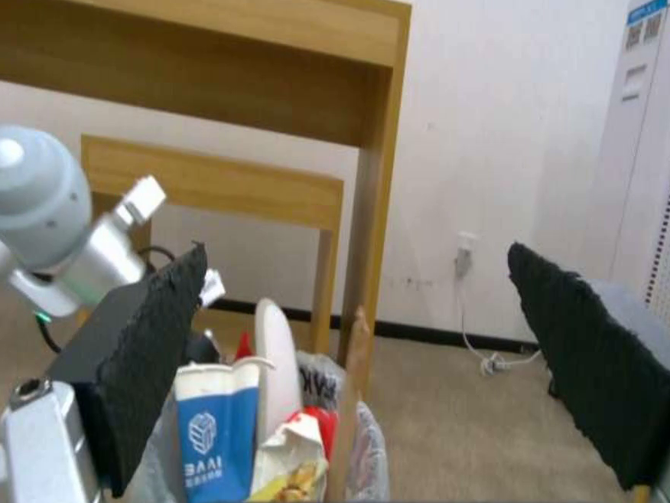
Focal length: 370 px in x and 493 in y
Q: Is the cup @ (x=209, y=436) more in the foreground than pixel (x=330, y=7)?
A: Yes.
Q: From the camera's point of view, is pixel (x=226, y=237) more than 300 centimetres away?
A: No.
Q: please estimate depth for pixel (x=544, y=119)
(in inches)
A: Somewhere near 62.6 inches.
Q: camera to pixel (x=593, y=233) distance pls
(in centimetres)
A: It's about 125.9 centimetres away.
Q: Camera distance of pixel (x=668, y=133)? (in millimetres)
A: Maybe 1034 millimetres.
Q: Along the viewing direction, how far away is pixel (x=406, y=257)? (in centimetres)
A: I'd say 158.4 centimetres.
